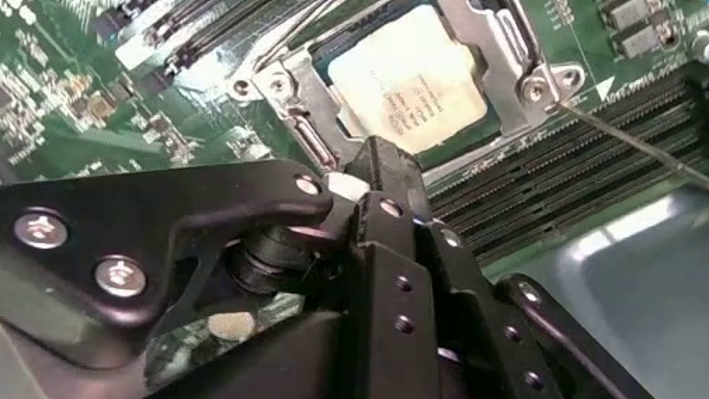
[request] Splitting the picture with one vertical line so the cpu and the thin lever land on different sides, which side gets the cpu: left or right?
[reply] Left.
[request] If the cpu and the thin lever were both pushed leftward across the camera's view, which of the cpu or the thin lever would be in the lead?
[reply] The cpu.
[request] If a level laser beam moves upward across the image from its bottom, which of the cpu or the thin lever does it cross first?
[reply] The thin lever.
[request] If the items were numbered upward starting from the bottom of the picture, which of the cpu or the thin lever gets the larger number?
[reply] The cpu.
